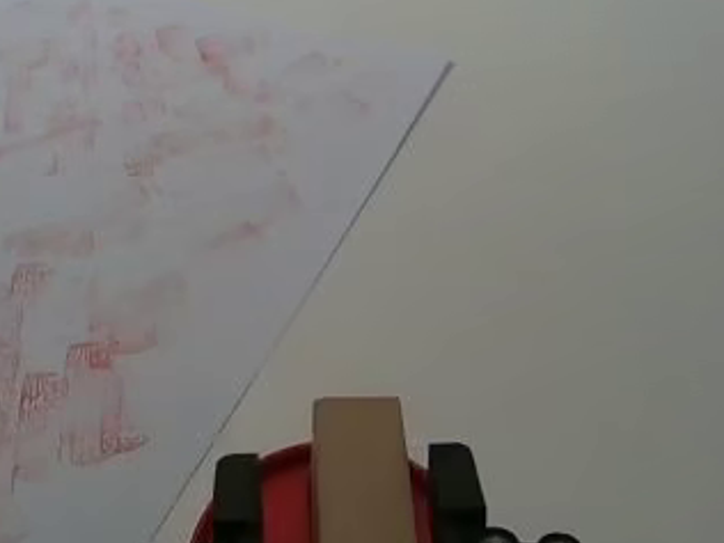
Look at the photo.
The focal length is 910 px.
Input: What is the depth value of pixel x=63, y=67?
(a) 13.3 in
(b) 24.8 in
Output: a
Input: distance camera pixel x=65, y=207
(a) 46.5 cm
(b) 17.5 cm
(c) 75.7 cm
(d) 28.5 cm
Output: d
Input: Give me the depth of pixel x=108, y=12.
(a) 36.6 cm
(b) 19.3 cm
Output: a
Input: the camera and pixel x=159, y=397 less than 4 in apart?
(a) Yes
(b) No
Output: b
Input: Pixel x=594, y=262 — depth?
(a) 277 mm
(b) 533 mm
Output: a
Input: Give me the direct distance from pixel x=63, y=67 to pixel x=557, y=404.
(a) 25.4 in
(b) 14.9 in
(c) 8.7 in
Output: c
